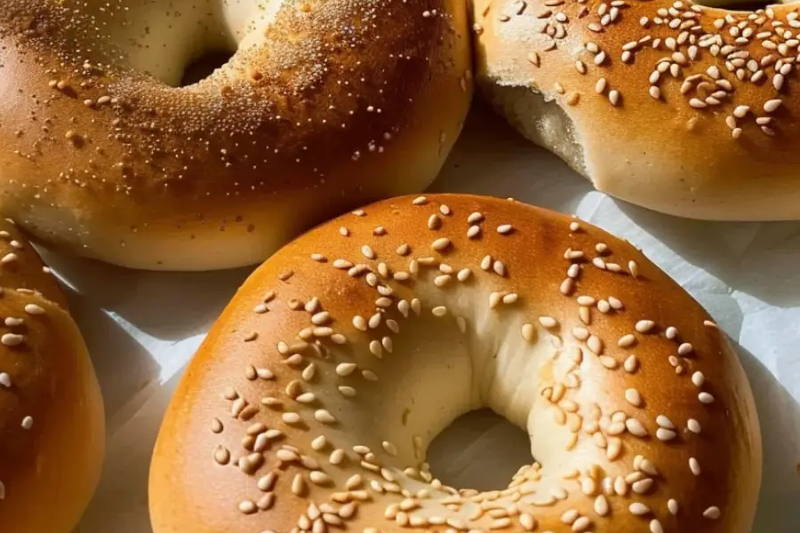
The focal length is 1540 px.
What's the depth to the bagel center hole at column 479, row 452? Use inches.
Its depth is about 10.8 in.
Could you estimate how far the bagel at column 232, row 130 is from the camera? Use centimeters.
Estimated at 28.7 cm.
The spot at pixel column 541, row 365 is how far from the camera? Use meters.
Its depth is about 0.268 m.
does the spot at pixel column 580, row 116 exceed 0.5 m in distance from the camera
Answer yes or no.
no
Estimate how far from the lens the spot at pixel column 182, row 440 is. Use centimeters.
It's roughly 25.8 cm from the lens.
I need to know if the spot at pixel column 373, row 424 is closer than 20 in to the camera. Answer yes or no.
yes
